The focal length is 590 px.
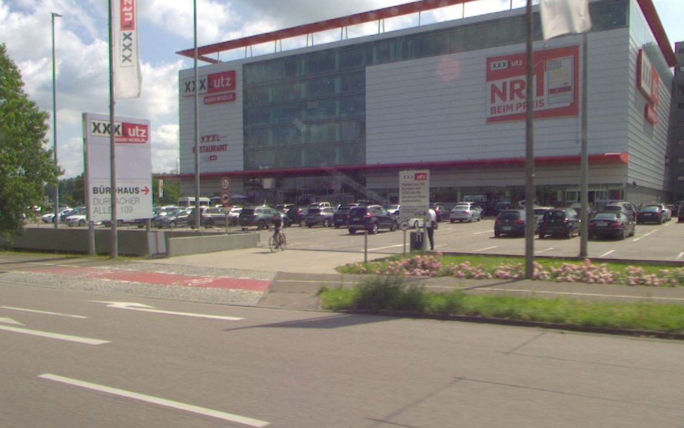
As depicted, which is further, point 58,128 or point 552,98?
point 552,98

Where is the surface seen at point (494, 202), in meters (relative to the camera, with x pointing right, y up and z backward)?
(20.33, 1.51, -78.17)

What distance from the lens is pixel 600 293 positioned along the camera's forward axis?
38.9ft

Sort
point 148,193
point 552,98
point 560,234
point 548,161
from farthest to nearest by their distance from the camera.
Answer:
1. point 552,98
2. point 548,161
3. point 560,234
4. point 148,193

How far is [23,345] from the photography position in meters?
8.12

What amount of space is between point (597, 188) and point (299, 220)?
40025 mm

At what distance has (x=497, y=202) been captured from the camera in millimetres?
75729

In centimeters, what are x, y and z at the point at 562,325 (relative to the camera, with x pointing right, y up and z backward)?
(331, -161, -872)

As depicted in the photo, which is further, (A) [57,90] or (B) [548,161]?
(B) [548,161]

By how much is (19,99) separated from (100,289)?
20.1 metres

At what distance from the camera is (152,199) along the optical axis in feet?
87.8

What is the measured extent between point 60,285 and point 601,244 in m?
22.5

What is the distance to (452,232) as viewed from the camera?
3708 centimetres

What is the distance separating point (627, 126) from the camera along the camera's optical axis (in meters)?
66.5

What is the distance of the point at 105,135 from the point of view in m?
24.9

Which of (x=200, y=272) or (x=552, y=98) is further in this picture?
(x=552, y=98)

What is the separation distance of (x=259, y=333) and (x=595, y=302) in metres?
5.62

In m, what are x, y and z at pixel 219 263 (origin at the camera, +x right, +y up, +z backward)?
(-4.28, -1.68, -20.98)

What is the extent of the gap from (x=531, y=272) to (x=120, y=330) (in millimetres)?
9392

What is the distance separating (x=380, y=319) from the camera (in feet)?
32.8

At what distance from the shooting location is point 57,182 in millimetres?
31976

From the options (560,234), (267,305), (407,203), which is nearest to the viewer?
(267,305)

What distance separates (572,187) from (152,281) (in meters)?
63.4
